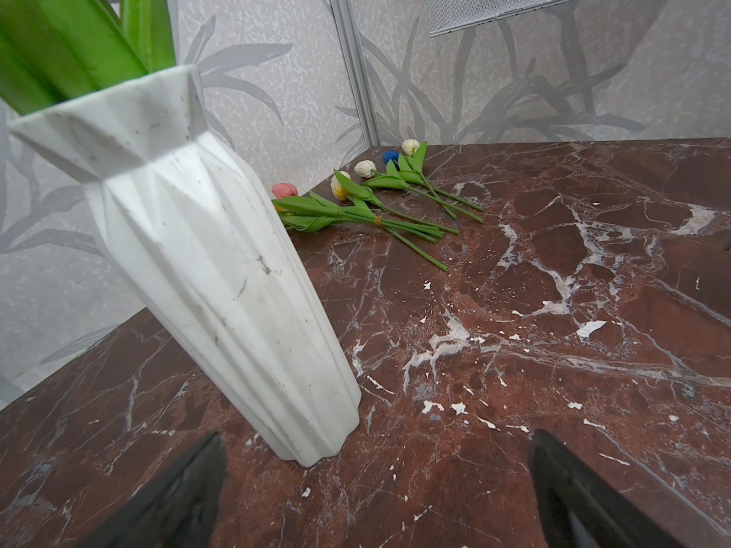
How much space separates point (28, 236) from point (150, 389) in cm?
27.3

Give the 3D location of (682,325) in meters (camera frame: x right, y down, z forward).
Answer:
(0.257, 0.039, 0.237)

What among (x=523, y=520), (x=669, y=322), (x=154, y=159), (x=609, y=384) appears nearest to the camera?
(x=154, y=159)

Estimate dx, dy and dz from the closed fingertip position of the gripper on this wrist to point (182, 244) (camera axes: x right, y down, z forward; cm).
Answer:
(-8.2, -6.3, 4.3)

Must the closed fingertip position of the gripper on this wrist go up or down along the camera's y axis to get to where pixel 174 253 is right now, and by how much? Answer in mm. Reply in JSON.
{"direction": "up", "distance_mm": 59}

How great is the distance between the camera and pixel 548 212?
397 millimetres

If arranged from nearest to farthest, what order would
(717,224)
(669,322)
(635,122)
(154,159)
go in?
(154,159)
(669,322)
(717,224)
(635,122)

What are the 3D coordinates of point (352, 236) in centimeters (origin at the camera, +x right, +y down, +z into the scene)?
(-1.9, -5.5, 48.8)

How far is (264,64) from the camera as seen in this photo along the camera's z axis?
0.612 m

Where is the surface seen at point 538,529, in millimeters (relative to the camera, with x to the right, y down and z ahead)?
(102, 140, 176)

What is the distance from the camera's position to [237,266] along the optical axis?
0.491 ft

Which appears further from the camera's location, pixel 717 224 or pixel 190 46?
pixel 190 46

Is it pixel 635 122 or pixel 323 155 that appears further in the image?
pixel 323 155

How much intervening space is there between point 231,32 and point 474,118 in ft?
1.636

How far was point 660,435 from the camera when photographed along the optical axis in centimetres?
19.0

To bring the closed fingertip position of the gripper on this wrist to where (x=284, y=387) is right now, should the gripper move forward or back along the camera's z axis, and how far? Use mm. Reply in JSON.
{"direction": "forward", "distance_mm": 97}

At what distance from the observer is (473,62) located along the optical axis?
60.9 cm

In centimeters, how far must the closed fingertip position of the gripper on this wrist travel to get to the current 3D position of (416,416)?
16.7

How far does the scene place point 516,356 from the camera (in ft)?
0.848

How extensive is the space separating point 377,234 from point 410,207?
3.16 inches

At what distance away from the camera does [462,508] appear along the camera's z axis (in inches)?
7.61

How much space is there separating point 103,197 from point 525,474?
26.8cm

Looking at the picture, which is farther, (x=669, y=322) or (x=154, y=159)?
(x=669, y=322)

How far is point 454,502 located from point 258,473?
152 mm

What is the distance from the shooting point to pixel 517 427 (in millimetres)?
219

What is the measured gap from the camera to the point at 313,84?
69.9 cm

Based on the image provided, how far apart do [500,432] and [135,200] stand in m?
0.252
